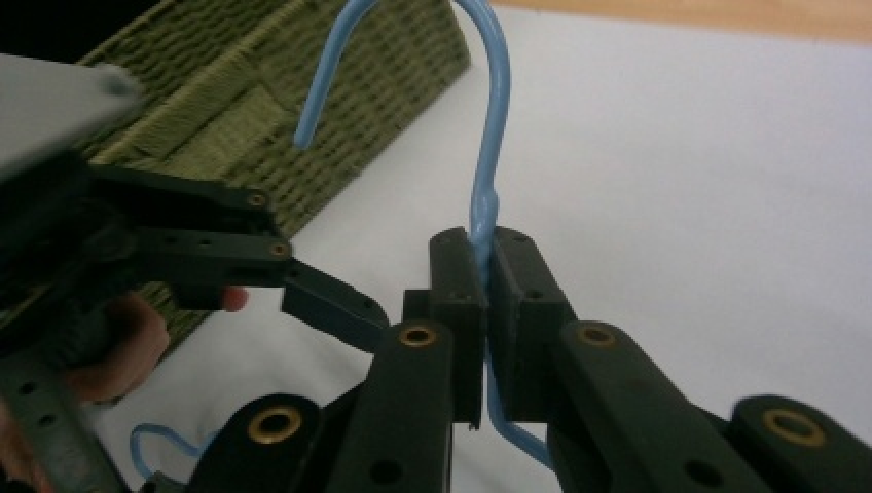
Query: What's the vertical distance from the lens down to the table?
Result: roughly 20.2 cm
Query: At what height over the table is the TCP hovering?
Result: roughly 11.1 cm
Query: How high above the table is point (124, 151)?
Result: roughly 11.2 cm
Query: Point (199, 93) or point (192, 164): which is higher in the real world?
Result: point (199, 93)
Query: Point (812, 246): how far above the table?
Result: roughly 0.0 cm
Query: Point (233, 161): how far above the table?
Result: roughly 6.9 cm
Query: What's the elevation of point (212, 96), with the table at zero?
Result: roughly 10.5 cm
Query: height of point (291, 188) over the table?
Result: roughly 2.8 cm
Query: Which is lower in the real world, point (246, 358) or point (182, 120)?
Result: point (246, 358)
